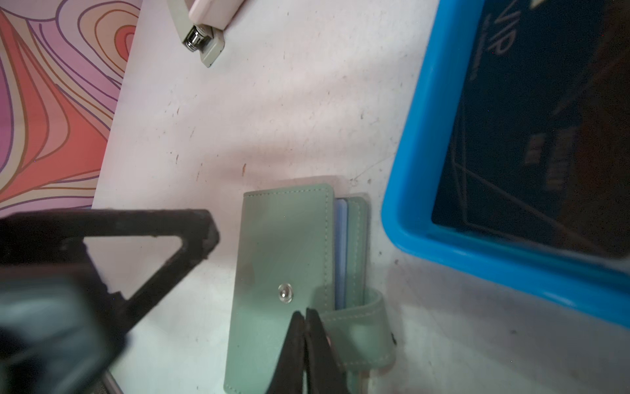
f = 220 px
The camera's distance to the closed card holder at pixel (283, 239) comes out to 12 centimetres.
